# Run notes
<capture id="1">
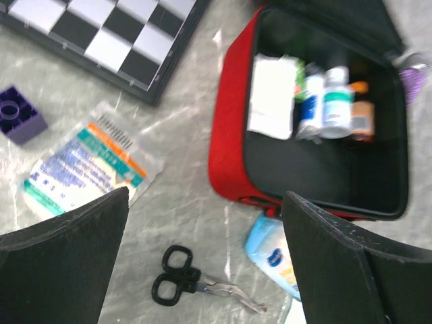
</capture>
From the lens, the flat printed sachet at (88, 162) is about 0.266 metres away.
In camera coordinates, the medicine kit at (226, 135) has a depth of 0.286 metres.
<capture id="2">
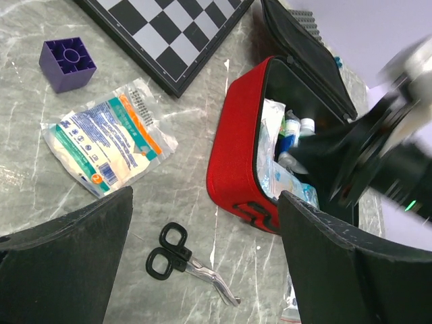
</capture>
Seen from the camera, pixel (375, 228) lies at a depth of 0.679 metres.
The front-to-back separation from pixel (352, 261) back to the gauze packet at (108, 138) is 0.206 metres.
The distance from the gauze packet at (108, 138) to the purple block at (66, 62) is 0.079 metres.
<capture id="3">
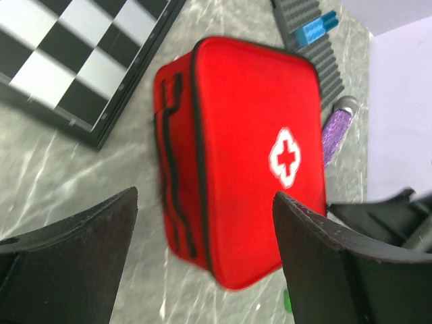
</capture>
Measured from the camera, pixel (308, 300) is 0.093 metres away.
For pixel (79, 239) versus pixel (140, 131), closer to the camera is pixel (79, 239).
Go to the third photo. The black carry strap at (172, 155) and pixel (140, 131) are 0.057 metres apart.
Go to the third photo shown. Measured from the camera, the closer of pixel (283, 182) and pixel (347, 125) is pixel (283, 182).
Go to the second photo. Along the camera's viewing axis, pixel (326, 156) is 0.276 metres out.
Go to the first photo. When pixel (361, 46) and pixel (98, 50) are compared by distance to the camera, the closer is pixel (98, 50).
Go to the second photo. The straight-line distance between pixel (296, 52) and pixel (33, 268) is 0.411 metres.
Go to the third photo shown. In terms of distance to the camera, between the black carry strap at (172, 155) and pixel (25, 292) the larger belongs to the black carry strap at (172, 155).
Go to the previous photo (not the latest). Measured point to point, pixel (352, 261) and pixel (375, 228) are 0.733 metres apart.
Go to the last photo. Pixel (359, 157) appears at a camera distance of 0.672 metres.
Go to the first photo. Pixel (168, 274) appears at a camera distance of 0.283 metres.
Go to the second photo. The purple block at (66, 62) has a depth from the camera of 0.233 metres.
